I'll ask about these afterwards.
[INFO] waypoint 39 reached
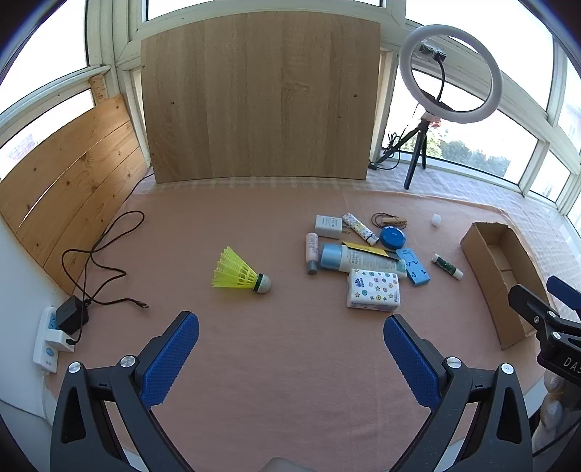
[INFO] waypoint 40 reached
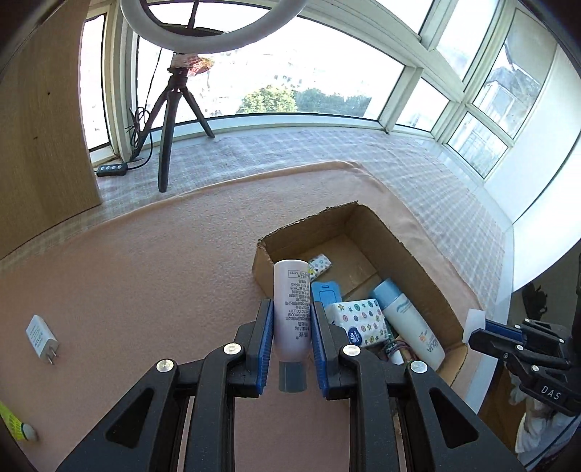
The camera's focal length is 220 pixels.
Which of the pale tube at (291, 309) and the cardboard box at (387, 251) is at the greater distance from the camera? the cardboard box
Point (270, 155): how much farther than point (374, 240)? 13.2 centimeters
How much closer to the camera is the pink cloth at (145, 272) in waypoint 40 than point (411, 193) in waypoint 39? 27.6 centimeters
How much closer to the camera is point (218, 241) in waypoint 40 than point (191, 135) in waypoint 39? 16.4 centimeters
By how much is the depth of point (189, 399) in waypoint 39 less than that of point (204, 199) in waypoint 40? 10.3 centimeters
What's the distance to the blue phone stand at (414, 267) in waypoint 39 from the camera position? 34.2 centimeters
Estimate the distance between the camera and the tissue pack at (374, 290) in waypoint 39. 29.0 centimeters
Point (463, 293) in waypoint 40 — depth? 34.8 centimeters
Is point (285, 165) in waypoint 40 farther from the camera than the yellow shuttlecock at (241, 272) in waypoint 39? yes
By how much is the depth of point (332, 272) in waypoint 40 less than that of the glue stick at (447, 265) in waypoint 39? 4.9 centimeters
